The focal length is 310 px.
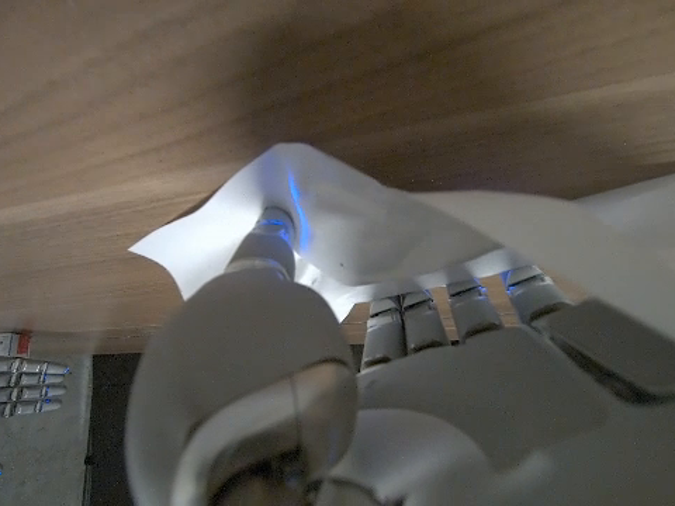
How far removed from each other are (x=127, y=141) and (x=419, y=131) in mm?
80

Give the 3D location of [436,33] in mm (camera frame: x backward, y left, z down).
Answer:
(-62, -19, -39)

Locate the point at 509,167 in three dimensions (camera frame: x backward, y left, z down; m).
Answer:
(-0.095, -0.053, -0.024)

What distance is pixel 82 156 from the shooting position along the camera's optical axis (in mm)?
94

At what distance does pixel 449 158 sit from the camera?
9.2cm

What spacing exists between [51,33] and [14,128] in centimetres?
3.8

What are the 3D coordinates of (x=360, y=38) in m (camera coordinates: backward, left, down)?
(-0.063, -0.005, -0.038)

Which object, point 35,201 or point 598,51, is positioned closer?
point 598,51

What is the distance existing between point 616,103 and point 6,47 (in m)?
0.134

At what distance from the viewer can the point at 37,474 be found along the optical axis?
2.905ft

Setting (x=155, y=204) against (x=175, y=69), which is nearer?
(x=175, y=69)

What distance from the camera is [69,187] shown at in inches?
4.23

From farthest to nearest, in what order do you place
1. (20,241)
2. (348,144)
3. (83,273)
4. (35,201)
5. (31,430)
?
(31,430), (83,273), (20,241), (35,201), (348,144)

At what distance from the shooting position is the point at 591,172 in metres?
0.096

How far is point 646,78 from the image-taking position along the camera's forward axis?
6.9 cm

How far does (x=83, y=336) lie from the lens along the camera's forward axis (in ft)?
1.161

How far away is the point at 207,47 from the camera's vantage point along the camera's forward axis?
0.065 metres

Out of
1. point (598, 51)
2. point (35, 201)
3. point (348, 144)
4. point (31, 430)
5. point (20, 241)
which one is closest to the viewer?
point (598, 51)

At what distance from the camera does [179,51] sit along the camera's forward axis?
0.066 metres

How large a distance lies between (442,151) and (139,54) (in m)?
0.075

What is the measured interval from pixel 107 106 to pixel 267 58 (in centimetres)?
4.3

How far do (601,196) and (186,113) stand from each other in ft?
0.419

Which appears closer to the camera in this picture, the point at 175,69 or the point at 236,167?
the point at 175,69
